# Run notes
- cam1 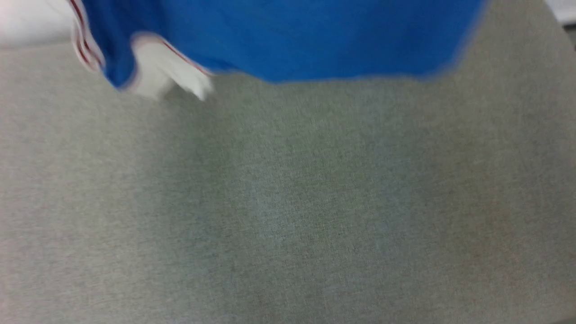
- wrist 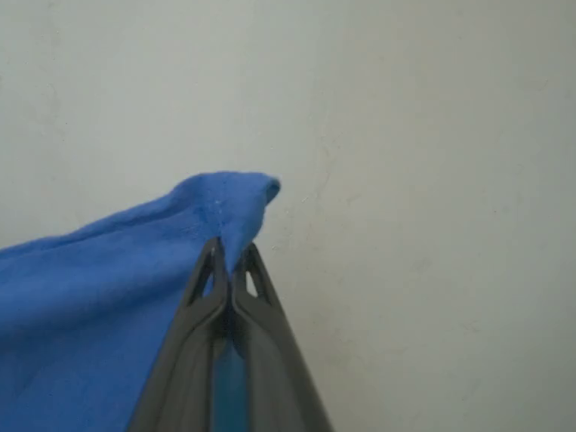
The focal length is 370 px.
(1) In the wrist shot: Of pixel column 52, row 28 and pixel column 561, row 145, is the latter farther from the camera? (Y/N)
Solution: Y
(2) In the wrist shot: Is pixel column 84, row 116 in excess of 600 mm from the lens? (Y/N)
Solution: N
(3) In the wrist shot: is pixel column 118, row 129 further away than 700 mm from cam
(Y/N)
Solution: N
